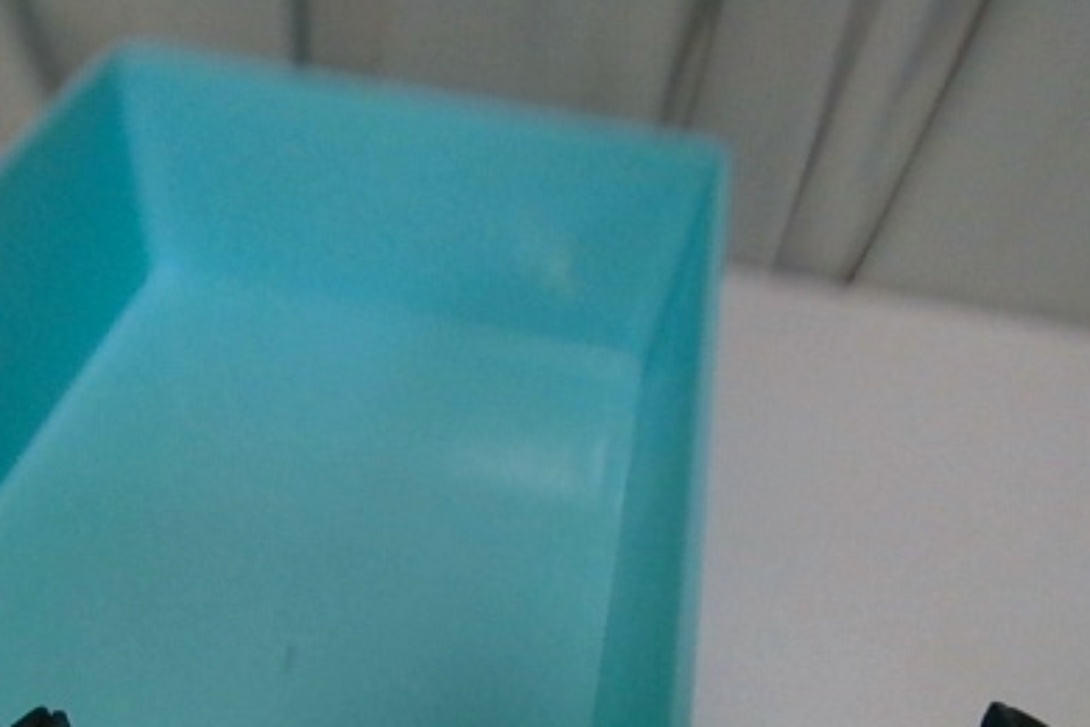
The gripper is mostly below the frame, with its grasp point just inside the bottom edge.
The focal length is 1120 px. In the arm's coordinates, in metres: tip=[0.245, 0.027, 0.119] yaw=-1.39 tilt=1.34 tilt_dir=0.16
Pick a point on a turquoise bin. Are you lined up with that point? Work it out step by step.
Turquoise bin: pixel (261, 440)
Going straight down, the gripper lands: below the image
Error right in the image ~ -0.048 m
Error up in the image ~ 0.261 m
Image right, in the arm's axes = (cos(yaw), sin(yaw)) = (cos(-1.39), sin(-1.39)) = (0.180, -0.984)
Image up, in the arm's axes = (-sin(yaw), cos(yaw)) = (0.984, 0.180)
Move = error right * image right + error up * image up = -0.048 * (0.180, -0.984) + 0.261 * (0.984, 0.180) = (0.248, 0.094) m
Goal = tip + move = (0.245, 0.027) + (0.248, 0.094) = (0.493, 0.121) m
Distance to move = sqrt(0.248**2 + 0.094**2) = 0.265 m
Lined up (within 0.02 m)? 0.265 >= 0.02, so no
